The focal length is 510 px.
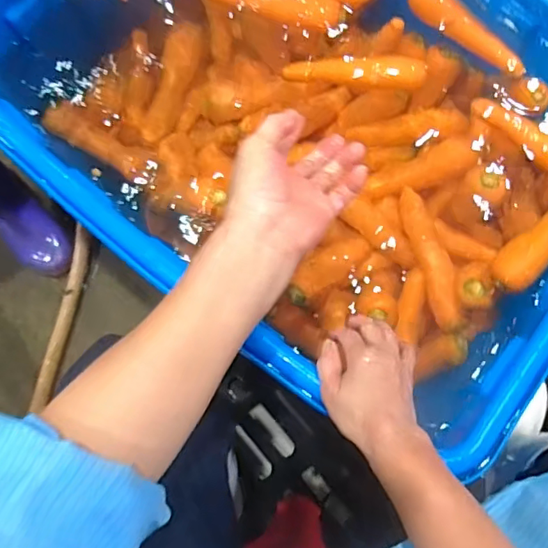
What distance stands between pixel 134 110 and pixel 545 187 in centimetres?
55.2

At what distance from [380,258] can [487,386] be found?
23.6 cm

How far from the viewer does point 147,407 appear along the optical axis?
1.005 feet

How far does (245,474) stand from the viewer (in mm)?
762

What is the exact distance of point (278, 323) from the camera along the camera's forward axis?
2.048 ft

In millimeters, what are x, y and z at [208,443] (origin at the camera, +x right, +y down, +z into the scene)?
(-48, 130, 426)

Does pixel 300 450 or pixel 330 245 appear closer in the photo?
pixel 330 245

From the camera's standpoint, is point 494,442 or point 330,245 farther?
point 330,245

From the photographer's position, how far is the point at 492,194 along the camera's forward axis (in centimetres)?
55.9

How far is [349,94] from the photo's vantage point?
2.187ft

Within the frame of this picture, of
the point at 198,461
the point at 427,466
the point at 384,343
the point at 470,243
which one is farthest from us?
the point at 470,243

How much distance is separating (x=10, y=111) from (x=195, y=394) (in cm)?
38.1

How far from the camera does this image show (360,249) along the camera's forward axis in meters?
0.646

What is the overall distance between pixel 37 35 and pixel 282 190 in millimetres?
447

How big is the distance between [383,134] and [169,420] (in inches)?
18.87

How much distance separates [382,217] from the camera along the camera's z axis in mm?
655

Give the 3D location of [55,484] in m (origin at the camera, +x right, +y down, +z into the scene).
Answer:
(-0.103, 0.100, 0.277)

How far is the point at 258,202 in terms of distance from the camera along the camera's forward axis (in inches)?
12.44

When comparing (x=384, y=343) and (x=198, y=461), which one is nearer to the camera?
(x=198, y=461)

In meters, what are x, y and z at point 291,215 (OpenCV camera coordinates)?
(0.013, -0.039, 0.329)

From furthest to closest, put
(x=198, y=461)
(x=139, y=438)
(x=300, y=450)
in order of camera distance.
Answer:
(x=300, y=450) → (x=198, y=461) → (x=139, y=438)

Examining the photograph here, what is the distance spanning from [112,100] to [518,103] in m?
0.500

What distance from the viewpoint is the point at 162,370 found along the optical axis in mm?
307
